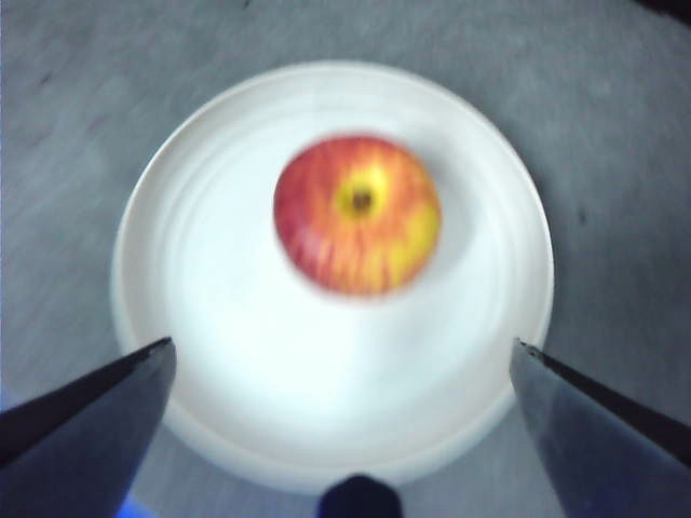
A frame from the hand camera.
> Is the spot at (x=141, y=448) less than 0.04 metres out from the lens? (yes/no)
No.
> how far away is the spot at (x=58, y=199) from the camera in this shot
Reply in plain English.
The distance between the lens and the spot at (x=58, y=199) is 0.262 metres.
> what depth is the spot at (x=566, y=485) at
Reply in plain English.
Looking through the camera, the spot at (x=566, y=485) is about 0.076 metres away.
